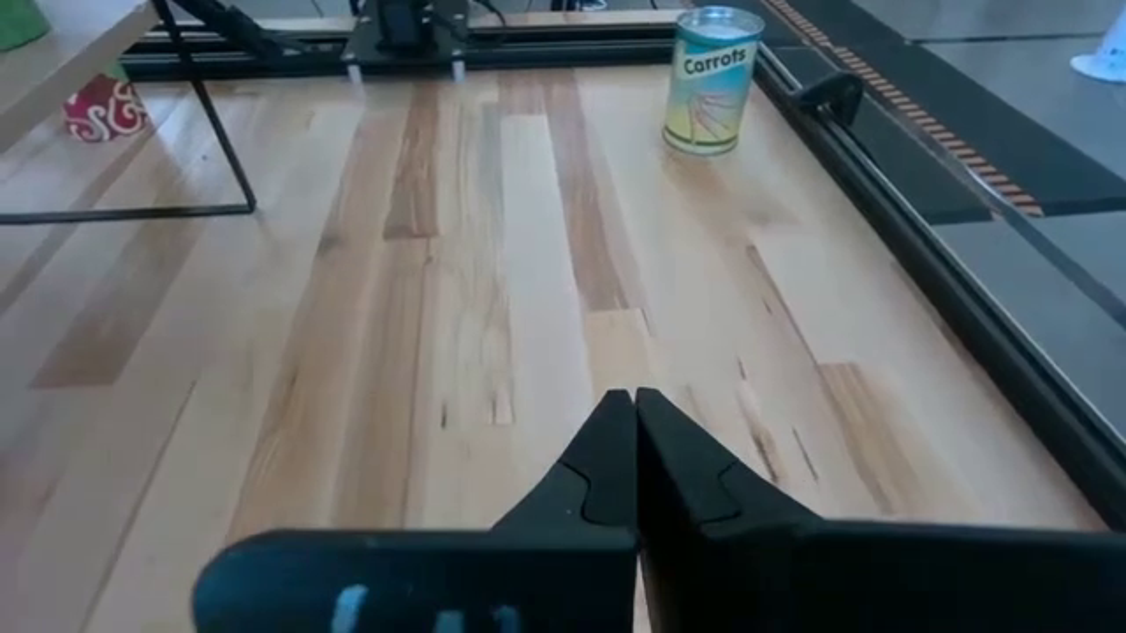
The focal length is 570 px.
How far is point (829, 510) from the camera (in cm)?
26.2
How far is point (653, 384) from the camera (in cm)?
31.4
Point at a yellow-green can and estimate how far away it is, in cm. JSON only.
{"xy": [716, 29], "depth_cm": 44.1}
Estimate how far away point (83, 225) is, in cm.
41.3
